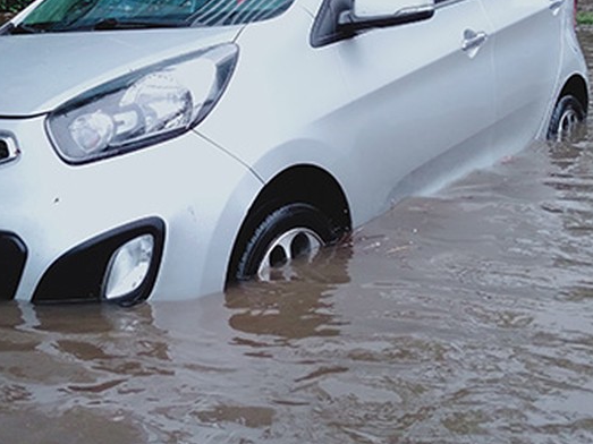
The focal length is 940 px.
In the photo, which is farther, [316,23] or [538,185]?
[538,185]

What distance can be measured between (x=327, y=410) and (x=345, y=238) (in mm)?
1095

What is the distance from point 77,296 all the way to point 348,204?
3.53 ft

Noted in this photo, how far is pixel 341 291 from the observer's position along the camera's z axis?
3110 mm

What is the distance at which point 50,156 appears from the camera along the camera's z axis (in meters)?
2.70

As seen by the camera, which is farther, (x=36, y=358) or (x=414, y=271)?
(x=414, y=271)

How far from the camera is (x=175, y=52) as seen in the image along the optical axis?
2988 millimetres

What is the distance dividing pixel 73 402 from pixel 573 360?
1.35 meters

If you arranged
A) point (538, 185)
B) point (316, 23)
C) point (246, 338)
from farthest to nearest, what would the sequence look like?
point (538, 185) → point (316, 23) → point (246, 338)

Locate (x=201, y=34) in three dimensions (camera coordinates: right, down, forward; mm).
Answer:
(-322, -634, 3134)

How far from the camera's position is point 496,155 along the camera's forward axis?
441 cm

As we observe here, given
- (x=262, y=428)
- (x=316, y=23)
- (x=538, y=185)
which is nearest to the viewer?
(x=262, y=428)

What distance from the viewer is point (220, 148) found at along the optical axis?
9.30ft

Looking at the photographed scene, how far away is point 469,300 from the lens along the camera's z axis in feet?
10.2

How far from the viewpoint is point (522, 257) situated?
11.6 ft

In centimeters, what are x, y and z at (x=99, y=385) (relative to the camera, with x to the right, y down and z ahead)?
(-51, 42, 245)

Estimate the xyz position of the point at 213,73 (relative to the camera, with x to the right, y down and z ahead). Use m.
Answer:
(-0.26, -0.47, 2.95)

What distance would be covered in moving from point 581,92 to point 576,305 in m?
2.68

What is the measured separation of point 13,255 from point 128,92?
23.8 inches

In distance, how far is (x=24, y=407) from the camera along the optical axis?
2.33m

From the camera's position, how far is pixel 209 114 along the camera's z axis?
2.86 metres

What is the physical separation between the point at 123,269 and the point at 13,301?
36 cm

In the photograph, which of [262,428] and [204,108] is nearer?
[262,428]
